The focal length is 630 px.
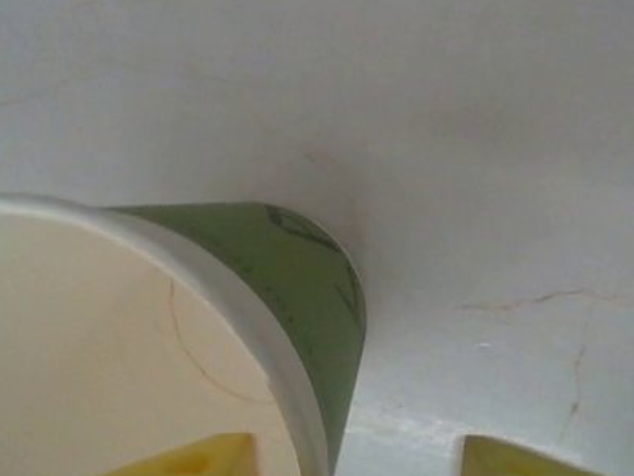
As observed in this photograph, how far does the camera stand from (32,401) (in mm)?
139

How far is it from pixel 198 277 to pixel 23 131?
156 mm

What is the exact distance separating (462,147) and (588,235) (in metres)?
0.04

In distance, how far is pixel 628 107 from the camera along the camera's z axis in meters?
0.16

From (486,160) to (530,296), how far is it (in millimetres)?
41

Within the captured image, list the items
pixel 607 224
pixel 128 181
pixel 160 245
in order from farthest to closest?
pixel 128 181
pixel 607 224
pixel 160 245

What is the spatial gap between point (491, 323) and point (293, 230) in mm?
68

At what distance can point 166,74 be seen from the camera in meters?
0.19

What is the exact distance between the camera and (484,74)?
17.1 centimetres

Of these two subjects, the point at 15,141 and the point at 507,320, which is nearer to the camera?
the point at 507,320

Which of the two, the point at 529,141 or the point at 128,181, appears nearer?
the point at 529,141

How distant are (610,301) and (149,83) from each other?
15.1cm

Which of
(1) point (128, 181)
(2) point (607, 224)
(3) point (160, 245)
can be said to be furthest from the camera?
(1) point (128, 181)

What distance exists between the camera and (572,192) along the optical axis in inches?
6.69

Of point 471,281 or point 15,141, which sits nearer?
point 471,281

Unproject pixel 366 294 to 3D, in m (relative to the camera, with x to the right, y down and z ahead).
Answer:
(0.015, 0.017, 0.189)

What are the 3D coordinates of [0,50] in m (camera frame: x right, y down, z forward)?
(-0.102, -0.060, 0.206)

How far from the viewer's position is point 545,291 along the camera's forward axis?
6.93 inches

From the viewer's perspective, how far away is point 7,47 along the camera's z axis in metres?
0.20

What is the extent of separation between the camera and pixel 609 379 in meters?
0.17

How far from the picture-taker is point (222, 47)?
0.617ft

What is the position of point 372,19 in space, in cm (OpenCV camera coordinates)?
(1.6, -6.1, 17.6)

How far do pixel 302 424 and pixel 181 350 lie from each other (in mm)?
121
